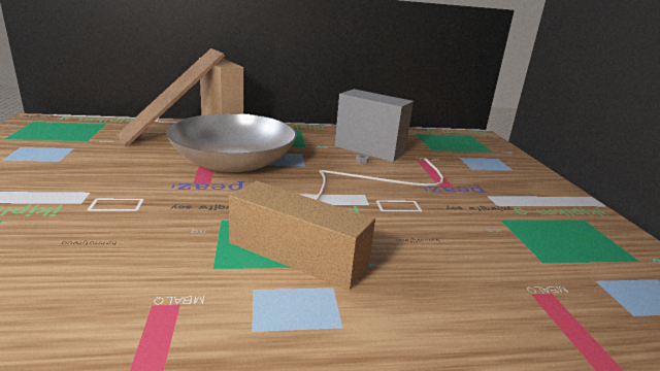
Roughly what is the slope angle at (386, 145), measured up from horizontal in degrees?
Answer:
90°
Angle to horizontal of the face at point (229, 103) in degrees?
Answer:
90°
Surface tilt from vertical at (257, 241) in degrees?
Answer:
0°
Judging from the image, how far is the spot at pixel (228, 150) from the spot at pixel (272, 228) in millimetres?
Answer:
307 mm
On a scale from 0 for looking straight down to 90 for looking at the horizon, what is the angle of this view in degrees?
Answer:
65°
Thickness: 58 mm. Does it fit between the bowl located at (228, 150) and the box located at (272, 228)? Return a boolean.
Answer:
true
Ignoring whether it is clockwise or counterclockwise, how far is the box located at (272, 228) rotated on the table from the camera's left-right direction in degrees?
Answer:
28°
